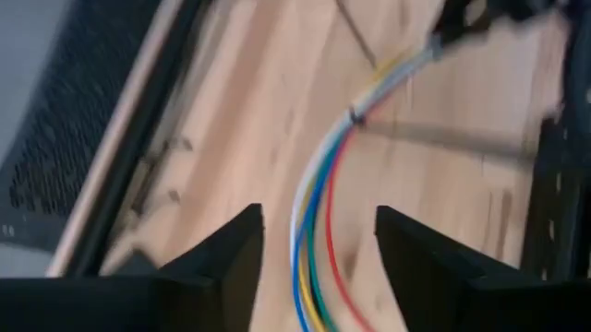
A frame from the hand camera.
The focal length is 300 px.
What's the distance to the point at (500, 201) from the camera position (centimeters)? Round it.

Around 29 cm.

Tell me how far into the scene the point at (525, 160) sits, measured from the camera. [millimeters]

Around 293 mm.

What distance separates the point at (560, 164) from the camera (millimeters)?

Around 283 mm.

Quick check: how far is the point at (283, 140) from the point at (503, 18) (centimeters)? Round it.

Around 20 cm.

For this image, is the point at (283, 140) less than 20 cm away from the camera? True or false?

False.

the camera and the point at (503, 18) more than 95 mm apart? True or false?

True.

